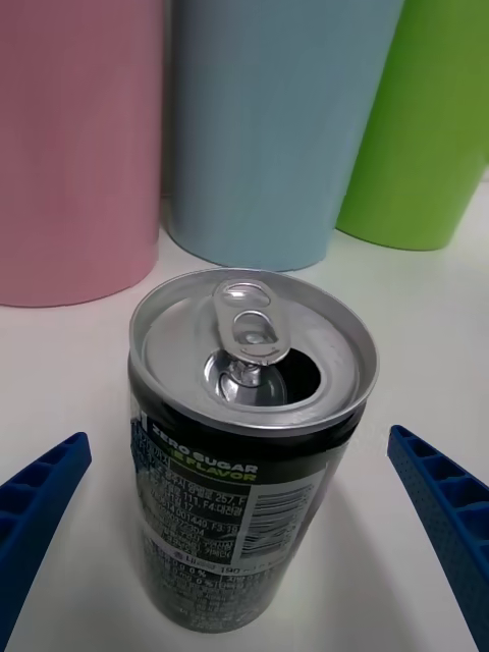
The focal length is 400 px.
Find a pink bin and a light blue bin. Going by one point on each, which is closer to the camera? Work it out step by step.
Pink bin: pixel (80, 107), depth ~ 19.6 cm
Light blue bin: pixel (269, 129), depth ~ 25.6 cm
Depths: 19.6 < 25.6
Closer to the camera: pink bin
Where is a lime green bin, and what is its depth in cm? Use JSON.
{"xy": [425, 144], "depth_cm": 33.4}
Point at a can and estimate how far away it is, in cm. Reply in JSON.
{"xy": [239, 413], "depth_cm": 7.0}
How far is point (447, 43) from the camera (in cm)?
29.3
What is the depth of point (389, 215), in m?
0.375
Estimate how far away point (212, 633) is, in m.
0.125
